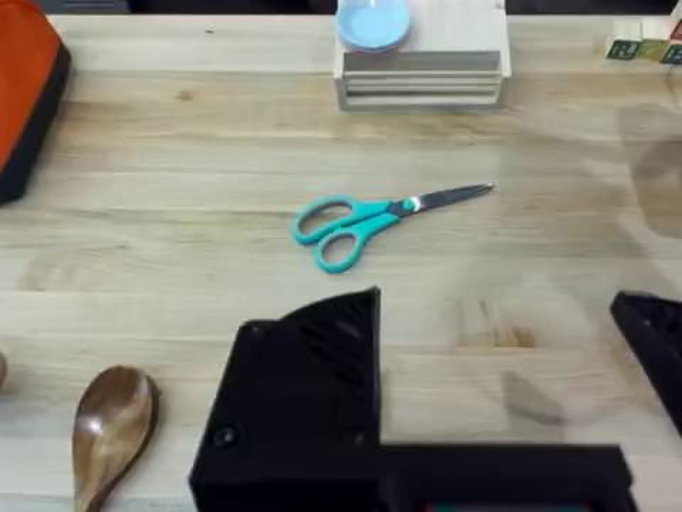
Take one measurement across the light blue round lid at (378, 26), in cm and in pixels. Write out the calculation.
Physical size ≈ 7.7 cm
Opposite edges: (336, 26), (409, 26)
Size in pixels = 409 - 336 = 73 px
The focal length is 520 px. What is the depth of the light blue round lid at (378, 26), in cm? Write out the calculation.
Depth = focal length × physical size / size in pixels = 520 × 7.7 / 73 = 54.8 cm
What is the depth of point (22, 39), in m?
0.562
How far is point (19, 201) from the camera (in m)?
0.554
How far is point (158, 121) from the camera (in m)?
0.587
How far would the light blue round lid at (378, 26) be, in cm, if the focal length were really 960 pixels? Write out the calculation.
Depth = focal length × physical size / size in pixels = 960 × 7.7 / 73 = 101.3 cm
